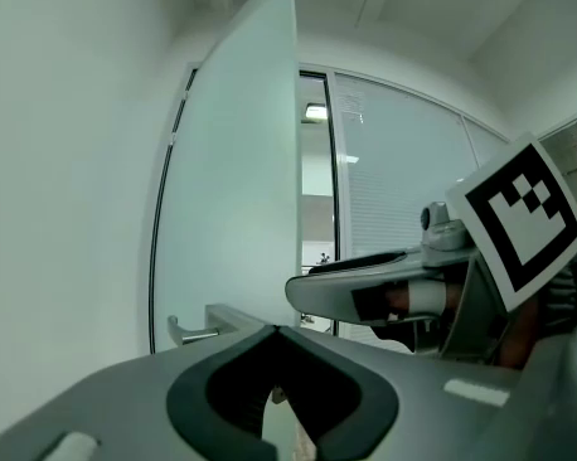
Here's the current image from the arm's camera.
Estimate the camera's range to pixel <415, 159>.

97.9cm from the camera.

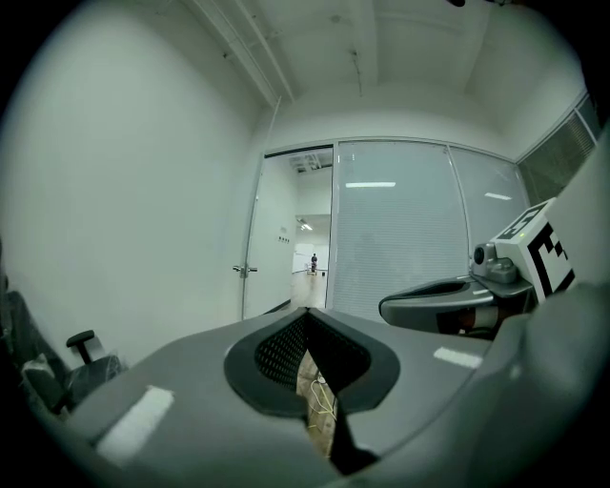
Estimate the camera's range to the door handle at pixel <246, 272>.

65.0cm from the camera.

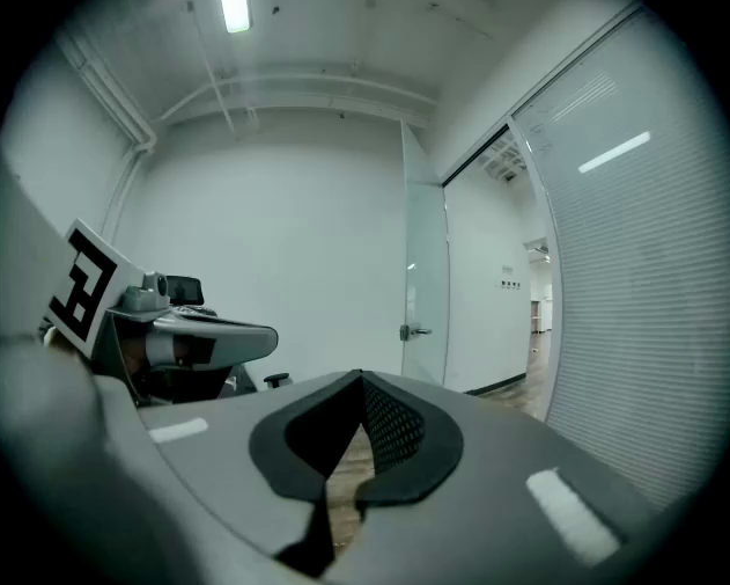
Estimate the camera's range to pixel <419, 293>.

83.8cm from the camera.

